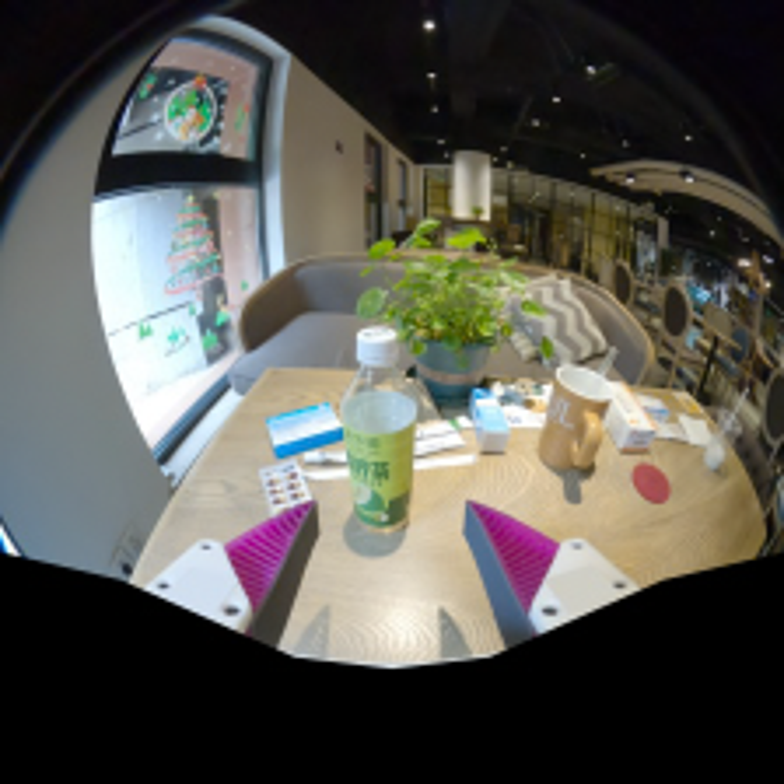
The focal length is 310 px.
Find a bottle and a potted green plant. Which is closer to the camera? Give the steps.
Bottle: pixel (379, 411), depth ≈ 23.1 cm
Potted green plant: pixel (449, 313), depth ≈ 42.7 cm
Compare the depths: 23.1 < 42.7
Answer: bottle
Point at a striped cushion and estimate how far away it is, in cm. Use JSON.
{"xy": [572, 330], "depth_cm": 114.6}
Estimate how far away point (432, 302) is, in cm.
42.7
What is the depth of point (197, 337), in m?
1.104
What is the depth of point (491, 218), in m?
4.885
